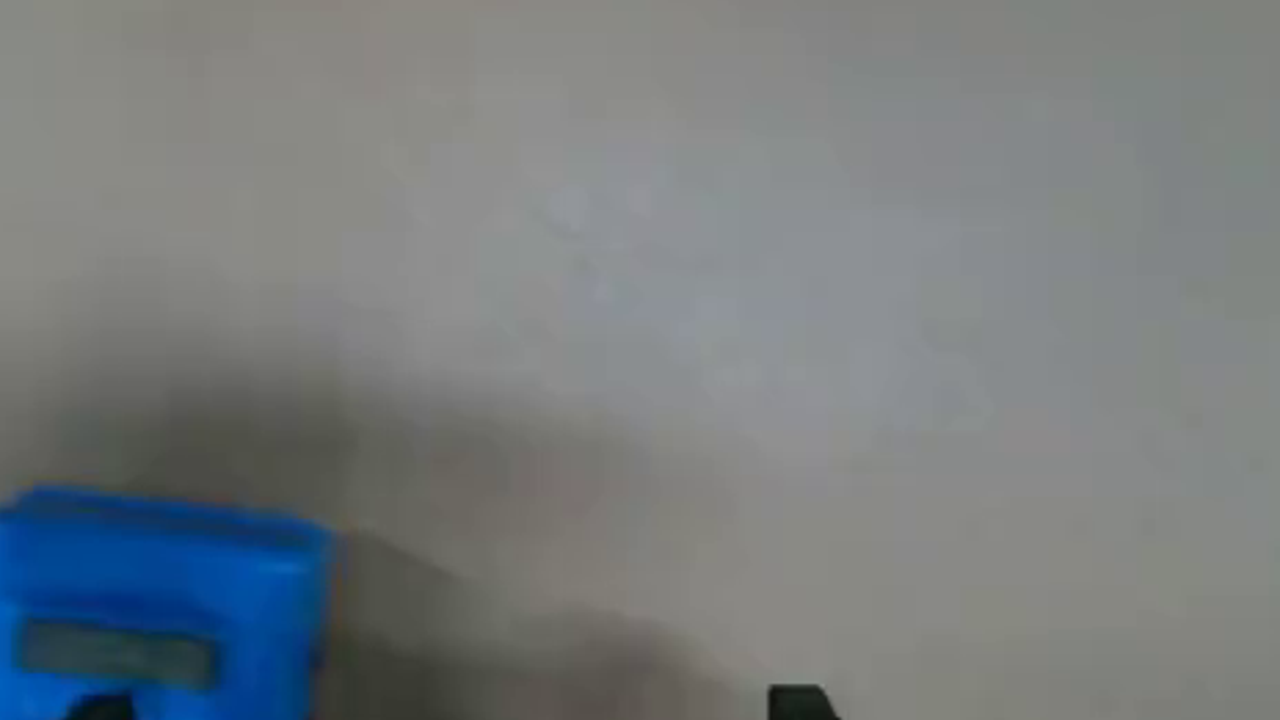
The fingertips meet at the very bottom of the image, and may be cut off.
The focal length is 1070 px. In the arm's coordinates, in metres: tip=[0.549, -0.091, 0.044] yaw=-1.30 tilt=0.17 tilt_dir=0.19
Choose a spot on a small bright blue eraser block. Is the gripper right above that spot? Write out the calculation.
Small bright blue eraser block: at (183, 608)
Where the gripper would land: (473, 634)
Error right in the picture ≈ -0.043 m
Error up in the picture ≈ 0.012 m
Picture right, in the arm's axes = (cos(yaw), sin(yaw)) = (cos(-1.30), sin(-1.30)) = (0.267, -0.964)
Picture up, in the arm's axes = (-sin(yaw), cos(yaw)) = (0.964, 0.267)
Move = error right · picture right + error up · picture up = -0.043 · (0.267, -0.964) + 0.012 · (0.964, 0.267) = (0.000, 0.045) m
New position = tip + move = (0.549, -0.091) + (0.000, 0.045) = (0.549, -0.046) m
Length of the move = √(0.000² + 0.045²) = 0.045 m
Lined up (within 0.02 m)? 0.045 ≥ 0.02, so no
